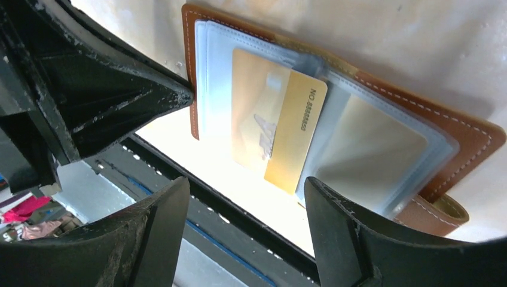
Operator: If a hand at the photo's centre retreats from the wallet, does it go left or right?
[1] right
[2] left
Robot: 2
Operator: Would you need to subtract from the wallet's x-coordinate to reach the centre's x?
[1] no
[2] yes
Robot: 2
